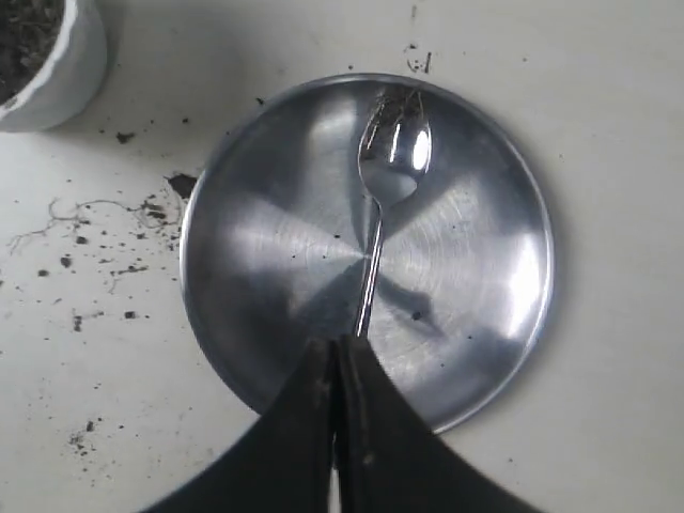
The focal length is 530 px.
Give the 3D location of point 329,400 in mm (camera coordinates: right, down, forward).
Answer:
(-2, 28, 89)

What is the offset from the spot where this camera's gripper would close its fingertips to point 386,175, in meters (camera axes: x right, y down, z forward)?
(0.025, -0.064, 0.165)

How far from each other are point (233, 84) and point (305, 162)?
2.46 inches

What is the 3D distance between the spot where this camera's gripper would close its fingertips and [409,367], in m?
0.18

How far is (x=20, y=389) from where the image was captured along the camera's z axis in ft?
0.98

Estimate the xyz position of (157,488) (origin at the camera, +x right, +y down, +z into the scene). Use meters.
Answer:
(-0.103, 0.143, 0.298)

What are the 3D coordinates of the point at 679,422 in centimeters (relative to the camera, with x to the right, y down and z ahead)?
(18.8, 10.5, 29.4)

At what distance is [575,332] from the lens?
0.30 metres

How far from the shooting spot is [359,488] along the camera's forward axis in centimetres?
6.4

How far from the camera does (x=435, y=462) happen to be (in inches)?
2.76

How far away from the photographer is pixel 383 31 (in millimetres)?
304

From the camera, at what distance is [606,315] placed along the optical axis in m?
0.30

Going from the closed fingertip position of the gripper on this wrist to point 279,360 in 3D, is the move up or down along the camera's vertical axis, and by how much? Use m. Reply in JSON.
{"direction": "down", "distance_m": 0.038}

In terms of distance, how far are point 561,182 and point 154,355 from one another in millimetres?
249

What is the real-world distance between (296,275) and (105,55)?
0.17 meters

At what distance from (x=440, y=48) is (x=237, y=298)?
18.2cm

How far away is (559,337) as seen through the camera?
29.6 cm

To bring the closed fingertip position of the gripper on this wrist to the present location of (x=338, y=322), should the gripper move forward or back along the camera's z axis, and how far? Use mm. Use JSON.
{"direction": "forward", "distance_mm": 173}

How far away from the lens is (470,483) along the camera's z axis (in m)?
0.07

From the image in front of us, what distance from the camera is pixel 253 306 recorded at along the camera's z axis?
0.29 m

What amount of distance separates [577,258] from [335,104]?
0.525 feet

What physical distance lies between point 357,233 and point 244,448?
225 mm
